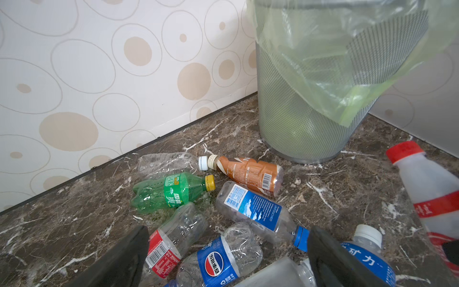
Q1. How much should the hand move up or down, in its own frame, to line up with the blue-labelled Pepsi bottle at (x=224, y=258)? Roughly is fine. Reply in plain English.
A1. The up/down move of the end effector in its own frame that lines it up with the blue-labelled Pepsi bottle at (x=224, y=258) is 15 centimeters down.

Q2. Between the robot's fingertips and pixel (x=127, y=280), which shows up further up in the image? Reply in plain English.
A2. The robot's fingertips are further up in the image.

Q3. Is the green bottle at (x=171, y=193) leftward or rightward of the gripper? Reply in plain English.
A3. The lateral correction needed for the green bottle at (x=171, y=193) is to the left.

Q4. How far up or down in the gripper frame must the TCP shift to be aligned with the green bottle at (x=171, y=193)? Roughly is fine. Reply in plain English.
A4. The TCP, moving up or down in the tool frame to center on the green bottle at (x=171, y=193), needs to go 13 centimeters down.

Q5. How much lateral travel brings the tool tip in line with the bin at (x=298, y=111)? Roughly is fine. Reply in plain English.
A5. The side-to-side move that centers the gripper on the bin at (x=298, y=111) is 13 centimeters right.

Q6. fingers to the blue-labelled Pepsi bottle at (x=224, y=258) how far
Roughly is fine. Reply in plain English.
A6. The blue-labelled Pepsi bottle at (x=224, y=258) sits 17 centimeters from the gripper's fingertips.

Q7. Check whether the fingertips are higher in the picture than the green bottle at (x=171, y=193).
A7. No.

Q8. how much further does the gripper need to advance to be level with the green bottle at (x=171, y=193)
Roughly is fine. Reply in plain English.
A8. Ignoring sideways offset, the green bottle at (x=171, y=193) is ahead of the fingertips along the approach axis by 17 centimeters.

